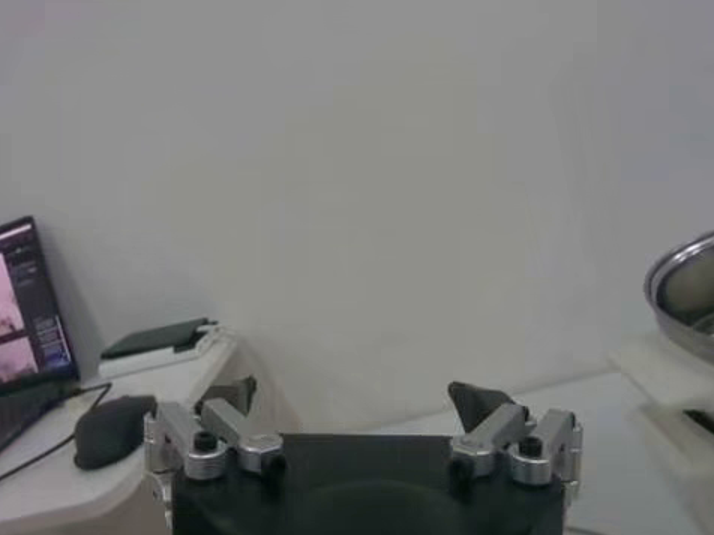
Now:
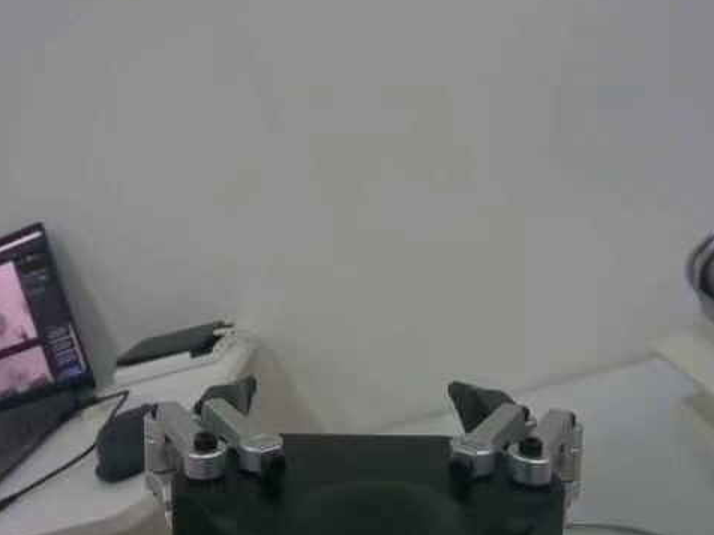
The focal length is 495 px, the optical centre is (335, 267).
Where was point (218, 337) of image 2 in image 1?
[202, 334]
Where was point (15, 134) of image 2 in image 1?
[10, 127]
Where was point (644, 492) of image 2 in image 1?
[604, 496]
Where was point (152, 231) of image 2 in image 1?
[141, 228]
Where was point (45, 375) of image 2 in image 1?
[31, 365]
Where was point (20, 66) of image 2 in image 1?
[17, 62]
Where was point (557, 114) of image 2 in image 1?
[537, 129]
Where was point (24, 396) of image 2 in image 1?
[9, 385]
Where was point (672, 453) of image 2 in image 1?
[634, 459]
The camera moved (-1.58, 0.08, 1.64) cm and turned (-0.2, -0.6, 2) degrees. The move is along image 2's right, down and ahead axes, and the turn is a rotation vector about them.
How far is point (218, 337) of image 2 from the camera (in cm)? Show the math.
Same point in image 1: (202, 334)
Lens distortion: small
With the camera's turn undone = (202, 334) rotated by (0.2, 0.6, -2) degrees = (210, 337)
Parallax in x = 210 - 218 = -8 px, too small to triangulate
Estimated depth ≈ 66.4 cm
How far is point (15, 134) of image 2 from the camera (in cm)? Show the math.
Same point in image 1: (10, 127)
Lens distortion: small
With the camera's turn undone = (10, 127) rotated by (0.2, 0.6, -2) degrees = (12, 137)
Parallax in x = 12 - 15 = -3 px, too small to triangulate
Estimated depth ≈ 68.5 cm
